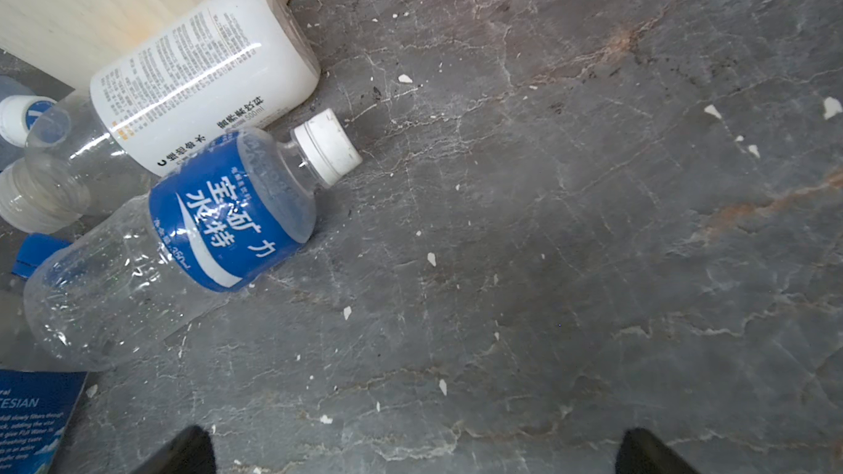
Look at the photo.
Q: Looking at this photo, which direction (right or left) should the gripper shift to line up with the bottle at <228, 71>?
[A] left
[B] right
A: A
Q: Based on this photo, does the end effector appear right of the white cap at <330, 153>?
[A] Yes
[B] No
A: A
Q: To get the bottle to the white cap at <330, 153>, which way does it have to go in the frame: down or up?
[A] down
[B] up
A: A
